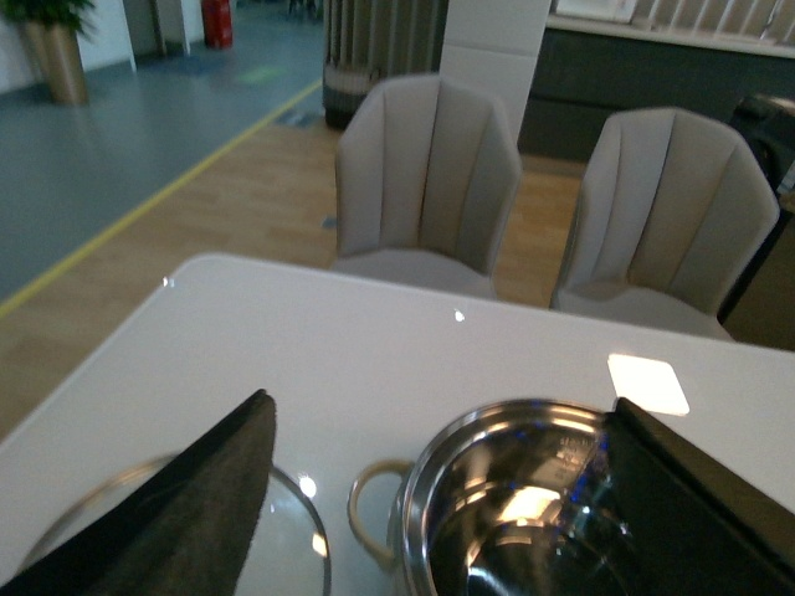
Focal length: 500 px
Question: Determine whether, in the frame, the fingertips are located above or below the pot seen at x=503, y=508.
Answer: above

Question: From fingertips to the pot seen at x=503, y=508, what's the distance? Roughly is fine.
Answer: about 34 cm

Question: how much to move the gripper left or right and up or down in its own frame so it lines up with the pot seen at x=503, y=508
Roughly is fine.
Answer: 8 cm right, 27 cm down

